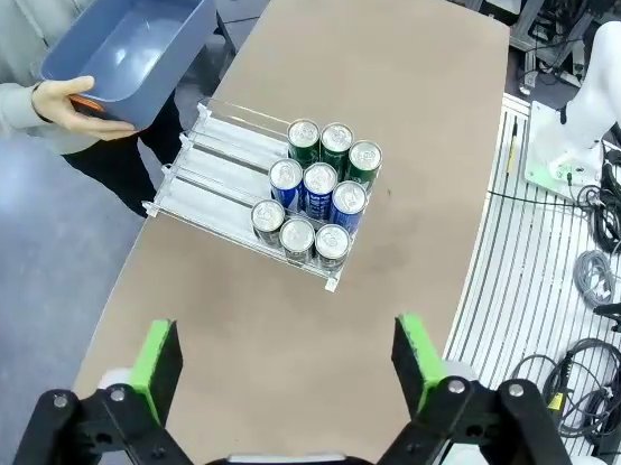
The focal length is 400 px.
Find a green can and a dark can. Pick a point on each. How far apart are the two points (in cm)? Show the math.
Green can: pixel (304, 145), depth ≈ 62.2 cm
Dark can: pixel (320, 176), depth ≈ 60.1 cm
Offset across the image ≈ 5.5 cm
Depth offset = 62.2 - 60.1 = 2.1 cm
Straight-line distance = √(offset across the image² + depth offset²) = √(5.5² + 2.1²) = 5.9 cm
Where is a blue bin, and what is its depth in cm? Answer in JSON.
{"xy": [142, 33], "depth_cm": 65.1}
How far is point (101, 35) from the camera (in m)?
0.609
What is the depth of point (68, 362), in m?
1.472
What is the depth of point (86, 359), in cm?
65.7
